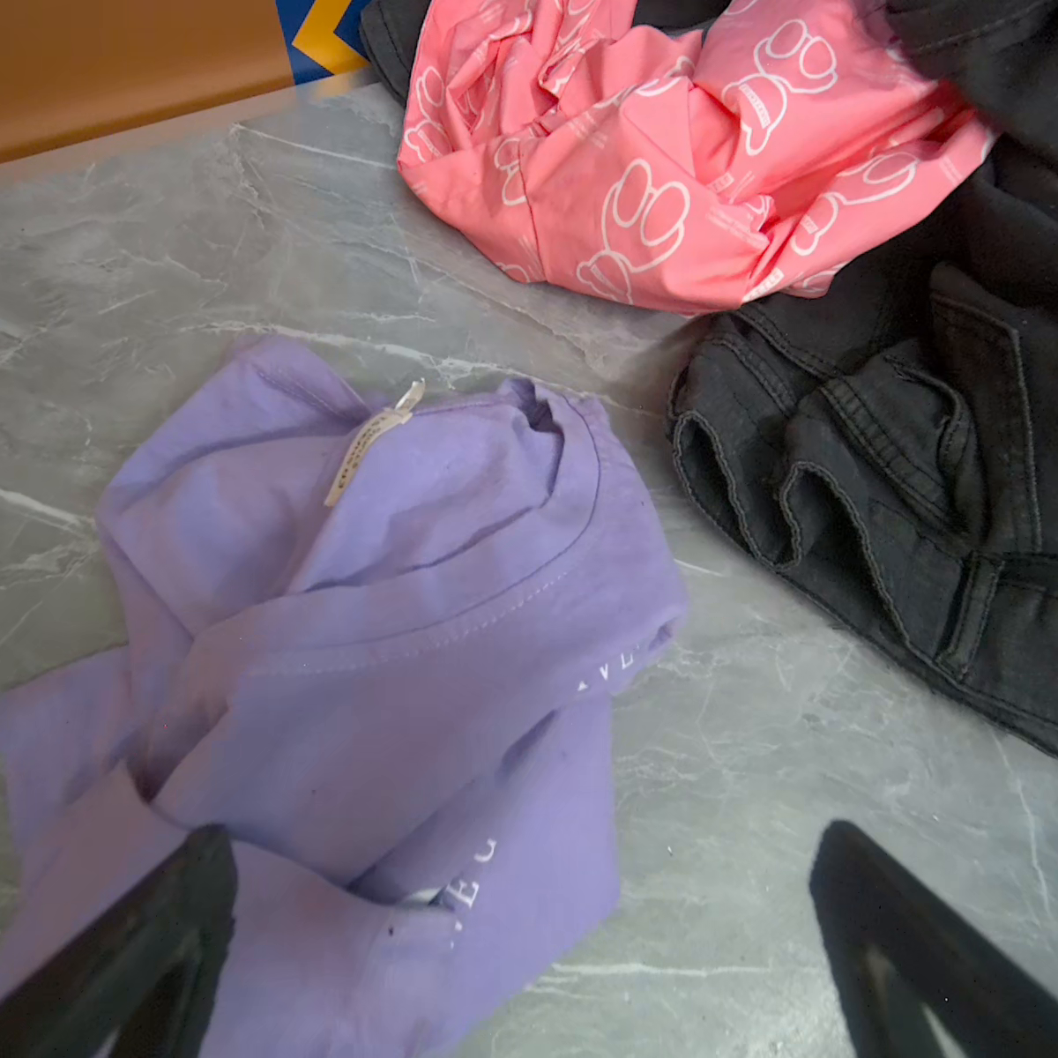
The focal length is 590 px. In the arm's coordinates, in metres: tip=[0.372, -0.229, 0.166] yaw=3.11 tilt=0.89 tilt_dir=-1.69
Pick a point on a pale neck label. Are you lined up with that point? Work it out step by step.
Pale neck label: pixel (368, 439)
Spot straight below the gripper: (497, 836)
Gap right in the picture ≈ -0.048 m
Gap up in the picture ≈ 0.116 m
Picture right, in the arm's axes = (cos(yaw), sin(yaw)) = (cos(3.11), sin(3.11)) = (-1.000, 0.032)
Picture up, in the arm's axes = (-sin(yaw), cos(yaw)) = (-0.032, -1.000)
Move = gap right × picture right + gap up × picture up = -0.048 × (-1.000, 0.032) + 0.116 × (-0.032, -1.000) = (0.044, -0.118) m
New position = tip + move = (0.372, -0.229) + (0.044, -0.118) = (0.416, -0.347) m
Distance to move = √(0.044² + (-0.118)²) = 0.126 m
Lined up (within 0.02 m)? 0.126 ≥ 0.02, so no
